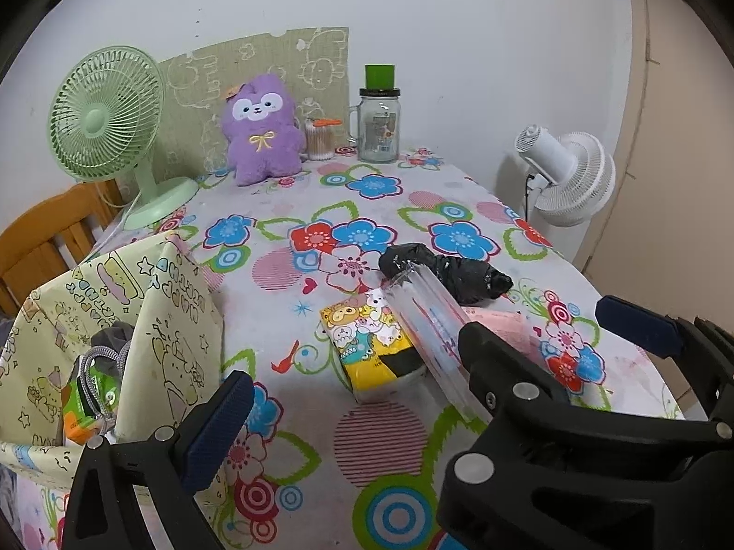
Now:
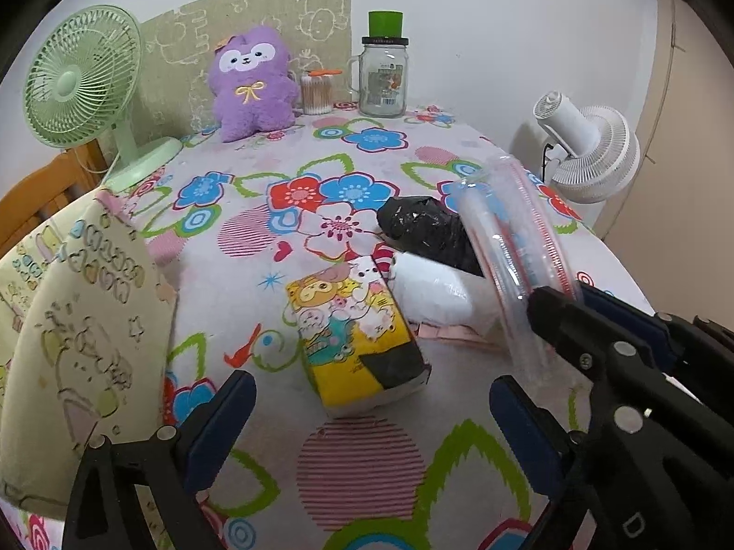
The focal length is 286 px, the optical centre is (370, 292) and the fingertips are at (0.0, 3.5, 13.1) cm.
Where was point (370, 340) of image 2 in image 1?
[385, 346]
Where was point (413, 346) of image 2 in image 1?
[414, 350]
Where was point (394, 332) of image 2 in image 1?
[401, 340]
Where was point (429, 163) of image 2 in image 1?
[421, 207]
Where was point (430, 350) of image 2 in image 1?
[427, 354]
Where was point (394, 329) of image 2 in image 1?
[401, 338]
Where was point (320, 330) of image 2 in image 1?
[350, 340]
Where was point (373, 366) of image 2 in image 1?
[388, 362]
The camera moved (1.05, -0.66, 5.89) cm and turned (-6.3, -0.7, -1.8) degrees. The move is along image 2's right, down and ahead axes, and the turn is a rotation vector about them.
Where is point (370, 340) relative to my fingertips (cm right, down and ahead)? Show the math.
Same point in image 1: (385, 346)
Lens distortion: small
With the camera's turn undone = (385, 346) rotated by (6.3, 0.7, 1.8) degrees = (387, 314)
Disparity in y = 314 - 340 = -26 px
Pixels from centre = 314 - 292 = 22 px
Depth = (focal length * move down - pixels from centre * move ahead) / disparity = (286 * (-0.66) - 22 * 5.89) / (-26) = (-188.76 - 129.58) / (-26) = -318.34 / (-26) = 12.2 cm
Right of the camera = (x - centre x) * depth / focal length = (370 - 370) * 12.2 / 286 = 0.0 cm
Down from the camera = (y - centre y) * depth / focal length = (340 - 292) * 12.2 / 286 = 2.0 cm
From the fingertips = (right, down, depth) - fingertips = (0.0, 2.0, 12.2) - (0.0, 3.5, 13.1) = (0.0, -1.5, -0.9) cm
Between the fingers? maybe
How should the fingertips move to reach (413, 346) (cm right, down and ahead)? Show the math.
Same point in image 1: (414, 350)
Lens distortion: small
With the camera's turn undone = (414, 350) rotated by (6.3, 0.7, 1.8) degrees = (416, 319)
Disparity in y = 319 - 346 = -27 px
Pixels from centre = 319 - 292 = 27 px
Depth = (focal length * move down - pixels from centre * move ahead) / disparity = (286 * (-0.66) - 27 * 5.89) / (-27) = (-188.76 - 159.03) / (-27) = -347.79 / (-27) = 12.9 cm
Right of the camera = (x - centre x) * depth / focal length = (413 - 370) * 12.9 / 286 = 1.9 cm
Down from the camera = (y - centre y) * depth / focal length = (346 - 292) * 12.9 / 286 = 2.4 cm
From the fingertips = (right, down, depth) - fingertips = (1.9, 2.4, 12.9) - (0.0, 3.5, 13.1) = (1.9, -1.1, -0.2) cm
Between the fingers? yes
